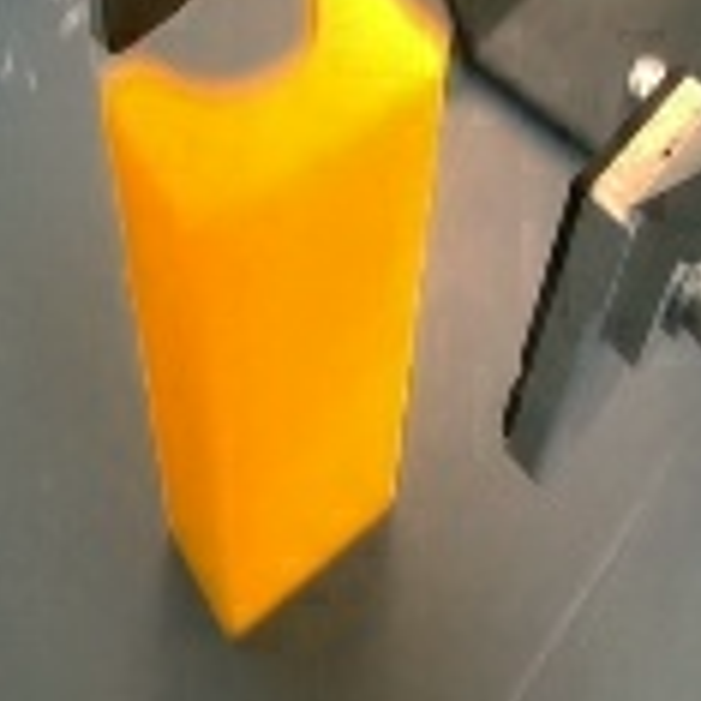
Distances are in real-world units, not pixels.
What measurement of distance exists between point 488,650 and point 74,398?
0.365 ft

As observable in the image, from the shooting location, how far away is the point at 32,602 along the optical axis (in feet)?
0.682

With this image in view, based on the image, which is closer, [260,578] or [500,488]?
[260,578]

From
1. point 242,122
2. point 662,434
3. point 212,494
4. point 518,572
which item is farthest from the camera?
point 662,434

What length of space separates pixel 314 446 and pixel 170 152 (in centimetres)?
6.3

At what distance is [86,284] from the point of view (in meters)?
0.252

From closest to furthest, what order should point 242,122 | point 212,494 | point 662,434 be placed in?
point 242,122, point 212,494, point 662,434

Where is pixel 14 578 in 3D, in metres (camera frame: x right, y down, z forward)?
(-0.078, 0.040, 0.210)

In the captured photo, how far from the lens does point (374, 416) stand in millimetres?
193

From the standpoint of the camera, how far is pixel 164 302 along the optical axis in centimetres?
15.0

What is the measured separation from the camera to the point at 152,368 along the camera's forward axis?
0.173 metres

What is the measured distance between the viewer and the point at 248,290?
0.468 ft

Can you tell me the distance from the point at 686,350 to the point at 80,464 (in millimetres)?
157

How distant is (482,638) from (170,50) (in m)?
0.171

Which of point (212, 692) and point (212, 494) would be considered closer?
point (212, 494)

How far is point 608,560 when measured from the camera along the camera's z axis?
222 millimetres

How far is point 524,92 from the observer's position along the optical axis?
0.287m

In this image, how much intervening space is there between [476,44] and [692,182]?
0.655 feet

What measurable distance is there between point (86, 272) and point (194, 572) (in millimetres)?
77

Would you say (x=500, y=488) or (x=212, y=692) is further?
(x=500, y=488)

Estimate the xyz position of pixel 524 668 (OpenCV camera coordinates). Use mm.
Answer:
(38, 52, 209)

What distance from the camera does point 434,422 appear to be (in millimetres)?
237

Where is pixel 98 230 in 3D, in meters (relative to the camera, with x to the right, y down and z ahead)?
(-0.071, -0.025, 0.261)
